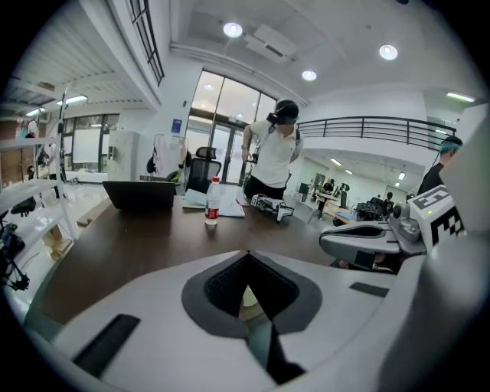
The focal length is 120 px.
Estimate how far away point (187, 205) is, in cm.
62.9
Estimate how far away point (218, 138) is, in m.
3.941
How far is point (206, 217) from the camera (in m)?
0.512
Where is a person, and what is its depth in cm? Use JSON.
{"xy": [272, 154], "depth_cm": 95.8}
